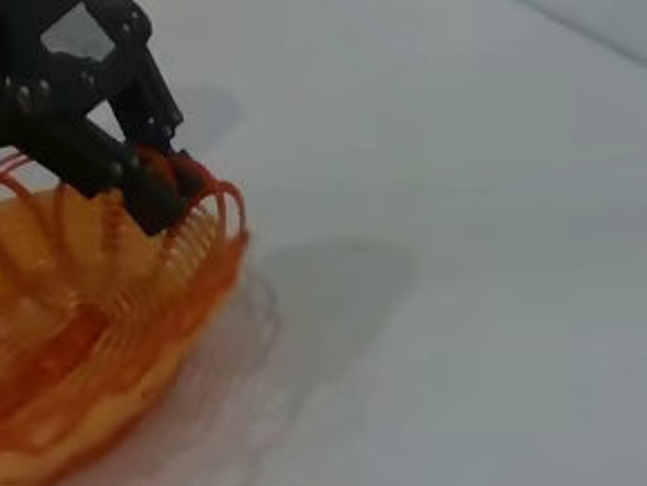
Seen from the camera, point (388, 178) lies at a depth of 0.578 m.
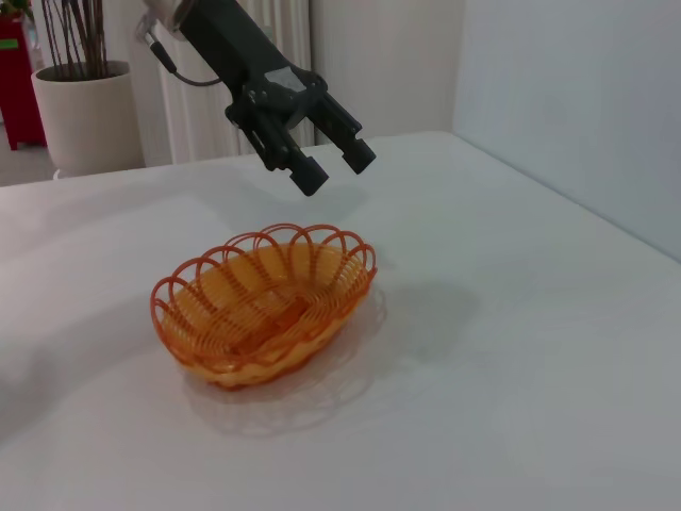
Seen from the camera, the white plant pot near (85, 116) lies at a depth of 1.787 m.
